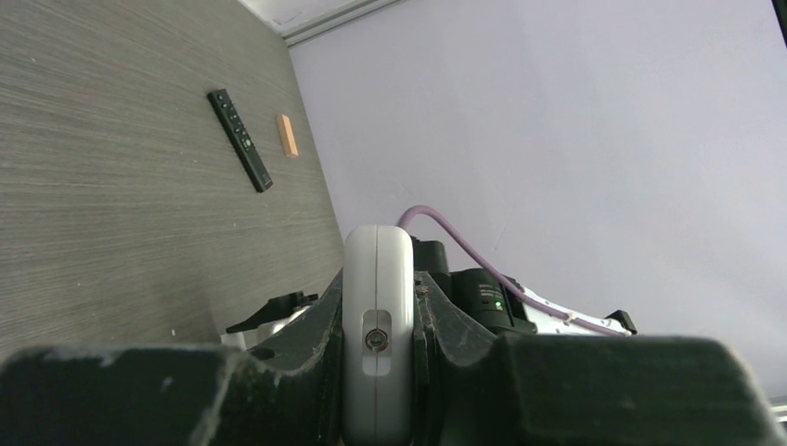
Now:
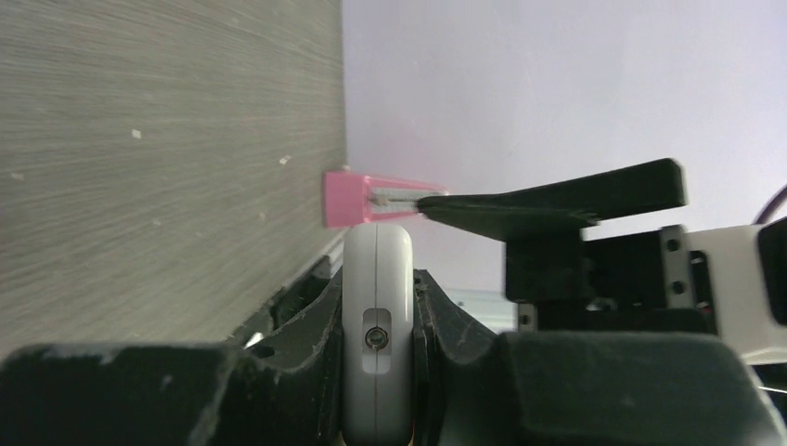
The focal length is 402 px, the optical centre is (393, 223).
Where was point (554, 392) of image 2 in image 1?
on the gripper
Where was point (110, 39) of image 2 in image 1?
[150, 275]
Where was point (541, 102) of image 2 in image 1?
[507, 198]
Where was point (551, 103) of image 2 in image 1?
[516, 197]
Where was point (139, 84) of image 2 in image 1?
[172, 296]
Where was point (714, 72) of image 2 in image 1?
[642, 134]
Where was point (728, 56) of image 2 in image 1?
[647, 119]
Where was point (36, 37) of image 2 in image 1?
[108, 293]
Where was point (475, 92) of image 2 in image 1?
[449, 206]
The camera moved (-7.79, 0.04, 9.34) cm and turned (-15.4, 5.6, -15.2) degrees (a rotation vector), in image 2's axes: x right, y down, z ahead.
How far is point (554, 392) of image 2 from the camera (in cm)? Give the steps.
Match in image 1: it moves with the camera, so can't triangulate
Depth by eye ≈ 3.2 cm
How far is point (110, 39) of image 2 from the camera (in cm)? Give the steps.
Match in image 1: (150, 275)
Lens distortion: small
Without the rotation = (150, 275) rotated by (15.4, -5.6, 15.2) degrees = (95, 90)
Parallax in y = 90 - 39 = 51 px
Pixels from centre = 90 - 223 = -133 px
Depth = (focal length × move down - pixels from centre × move ahead) / parallax = (402 × 0.04 - (-133) × 9.34) / 51 = (16.08 - (-1242.22)) / 51 = 1258.3 / 51 = 24.7 cm
